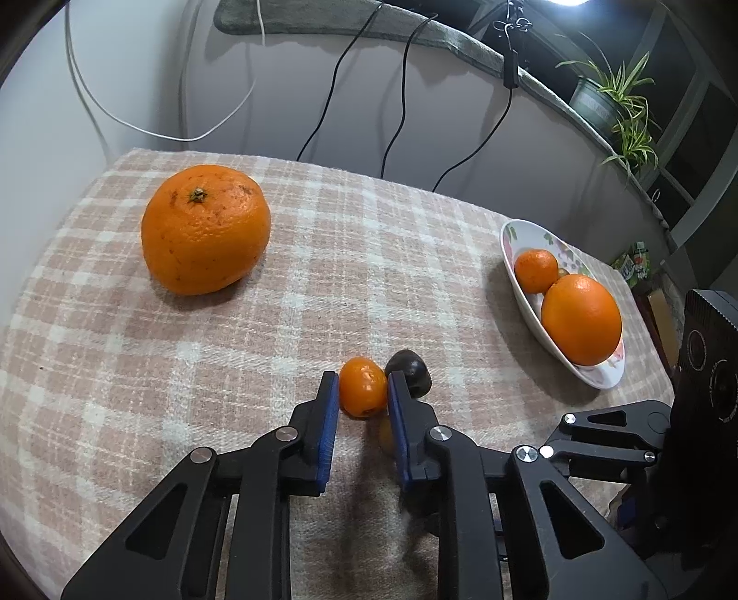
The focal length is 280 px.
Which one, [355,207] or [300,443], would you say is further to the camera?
[355,207]

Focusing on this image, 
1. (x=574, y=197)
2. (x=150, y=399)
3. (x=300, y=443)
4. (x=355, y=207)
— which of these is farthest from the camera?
(x=574, y=197)

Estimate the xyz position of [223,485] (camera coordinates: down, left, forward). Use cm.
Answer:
(5.1, 4.0, 6.3)

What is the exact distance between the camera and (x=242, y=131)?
1.127 ft

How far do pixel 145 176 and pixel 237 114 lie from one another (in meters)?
0.228

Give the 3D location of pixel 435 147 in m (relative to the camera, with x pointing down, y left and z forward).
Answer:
(-0.261, -0.118, 0.403)

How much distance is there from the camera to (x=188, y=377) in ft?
0.360

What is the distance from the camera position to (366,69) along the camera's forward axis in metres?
0.289

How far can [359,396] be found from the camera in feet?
0.382

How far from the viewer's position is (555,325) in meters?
0.170

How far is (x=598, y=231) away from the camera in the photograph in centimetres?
56.7

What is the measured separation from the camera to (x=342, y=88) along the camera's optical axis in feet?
1.025

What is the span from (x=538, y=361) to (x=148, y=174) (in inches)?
14.04

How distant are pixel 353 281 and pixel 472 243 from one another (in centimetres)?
13.6

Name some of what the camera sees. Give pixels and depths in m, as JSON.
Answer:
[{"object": "small orange fruit", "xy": [362, 387], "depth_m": 0.118}, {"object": "checked tabletop", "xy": [323, 277], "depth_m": 0.168}]

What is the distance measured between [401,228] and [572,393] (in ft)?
0.655

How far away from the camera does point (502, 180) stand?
0.457m

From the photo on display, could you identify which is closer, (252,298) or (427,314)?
(252,298)
